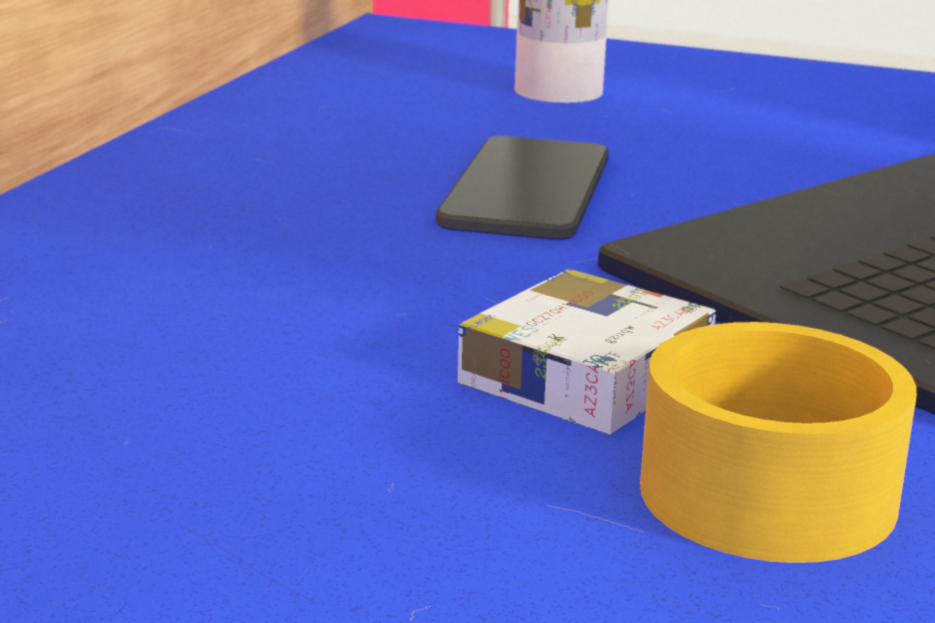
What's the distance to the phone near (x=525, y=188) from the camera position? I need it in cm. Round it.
86
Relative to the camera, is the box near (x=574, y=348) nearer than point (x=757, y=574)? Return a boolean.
False
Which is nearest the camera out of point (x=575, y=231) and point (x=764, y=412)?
point (x=764, y=412)
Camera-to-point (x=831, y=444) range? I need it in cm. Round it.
51
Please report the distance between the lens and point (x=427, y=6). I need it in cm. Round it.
246
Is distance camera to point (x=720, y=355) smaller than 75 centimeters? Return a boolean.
True
